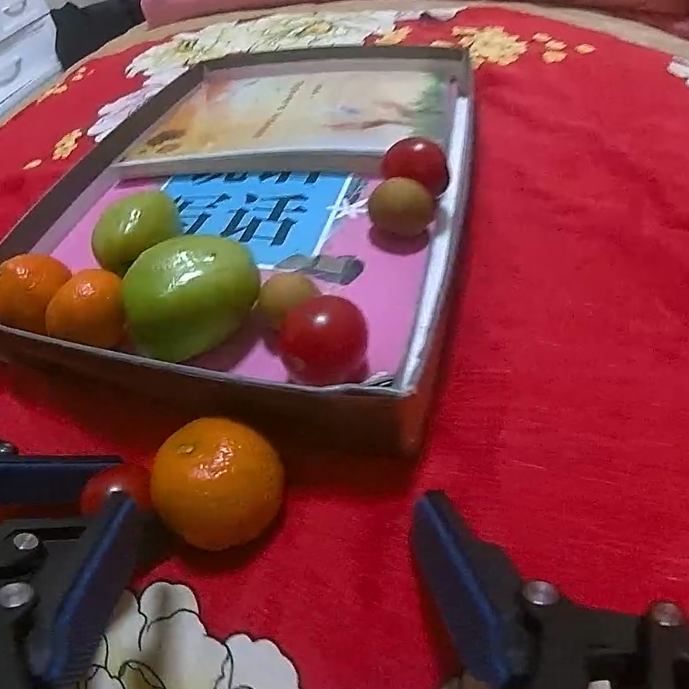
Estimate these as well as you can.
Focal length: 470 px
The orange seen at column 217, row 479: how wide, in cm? 4.0cm.
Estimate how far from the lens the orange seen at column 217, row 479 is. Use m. 0.128m.
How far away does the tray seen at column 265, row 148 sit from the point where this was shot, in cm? 24.9cm.
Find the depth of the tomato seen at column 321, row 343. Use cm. 14.1cm.
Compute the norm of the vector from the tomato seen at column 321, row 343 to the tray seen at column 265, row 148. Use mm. 162mm.
